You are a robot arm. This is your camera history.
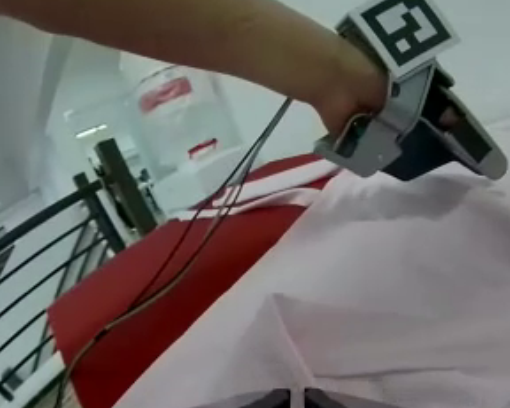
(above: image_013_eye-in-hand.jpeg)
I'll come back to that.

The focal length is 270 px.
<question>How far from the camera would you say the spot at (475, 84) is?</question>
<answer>Roughly 482 millimeters from the viewpoint.</answer>
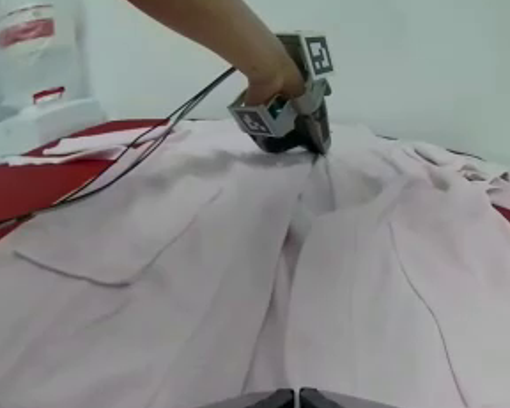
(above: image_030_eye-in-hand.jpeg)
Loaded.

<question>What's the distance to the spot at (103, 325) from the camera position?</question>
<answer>I'd estimate 140 millimeters.</answer>
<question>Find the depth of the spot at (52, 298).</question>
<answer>Roughly 160 millimeters.</answer>
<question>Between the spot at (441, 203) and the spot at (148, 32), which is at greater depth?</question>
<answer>The spot at (148, 32), I'd say.</answer>
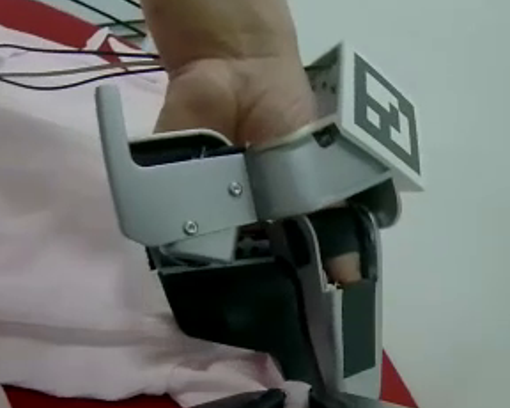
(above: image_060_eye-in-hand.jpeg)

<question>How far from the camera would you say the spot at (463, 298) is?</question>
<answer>It's about 273 millimeters away.</answer>
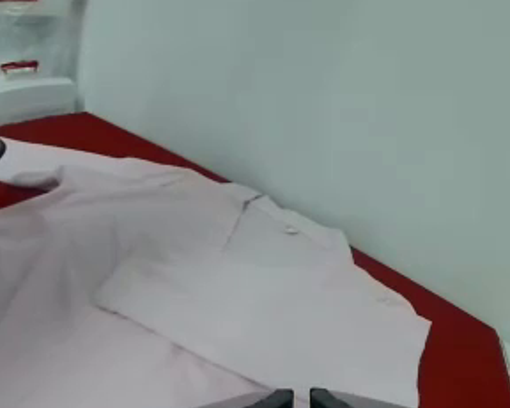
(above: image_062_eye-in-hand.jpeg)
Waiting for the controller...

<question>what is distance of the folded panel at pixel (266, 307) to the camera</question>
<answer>277 millimeters or so.</answer>
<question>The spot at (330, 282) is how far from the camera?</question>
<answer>I'd estimate 343 millimeters.</answer>
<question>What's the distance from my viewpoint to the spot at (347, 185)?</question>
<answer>Looks like 452 millimeters.</answer>
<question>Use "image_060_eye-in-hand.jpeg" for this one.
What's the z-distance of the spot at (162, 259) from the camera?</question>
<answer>The camera is 128 millimeters from the spot at (162, 259).</answer>
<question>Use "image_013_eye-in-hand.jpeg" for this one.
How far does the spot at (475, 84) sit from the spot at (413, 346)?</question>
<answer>About 658 millimeters apart.</answer>
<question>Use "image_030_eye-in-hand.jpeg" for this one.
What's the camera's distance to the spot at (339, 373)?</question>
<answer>It's 103 millimeters away.</answer>
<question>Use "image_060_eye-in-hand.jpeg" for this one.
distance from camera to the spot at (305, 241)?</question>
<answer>Approximately 120 millimeters.</answer>
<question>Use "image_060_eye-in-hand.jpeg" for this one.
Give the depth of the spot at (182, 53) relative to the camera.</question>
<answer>Somewhere near 139 millimeters.</answer>
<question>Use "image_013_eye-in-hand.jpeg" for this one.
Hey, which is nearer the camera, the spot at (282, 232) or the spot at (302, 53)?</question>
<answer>It's the spot at (302, 53).</answer>
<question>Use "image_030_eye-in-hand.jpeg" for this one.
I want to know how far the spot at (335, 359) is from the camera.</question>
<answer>110 millimeters.</answer>
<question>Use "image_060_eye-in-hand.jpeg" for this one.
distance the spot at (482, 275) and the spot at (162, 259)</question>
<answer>roughly 372 millimeters</answer>
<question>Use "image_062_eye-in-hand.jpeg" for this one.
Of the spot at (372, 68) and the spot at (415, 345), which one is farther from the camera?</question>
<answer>It would be the spot at (372, 68).</answer>
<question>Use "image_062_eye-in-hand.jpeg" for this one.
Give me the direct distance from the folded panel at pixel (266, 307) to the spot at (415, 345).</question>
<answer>It's about 189 millimeters.</answer>
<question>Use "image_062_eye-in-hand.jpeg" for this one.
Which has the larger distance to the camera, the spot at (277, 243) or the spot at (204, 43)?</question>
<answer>the spot at (204, 43)</answer>
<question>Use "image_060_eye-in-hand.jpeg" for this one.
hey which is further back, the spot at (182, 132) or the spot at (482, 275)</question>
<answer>The spot at (482, 275), by depth.</answer>
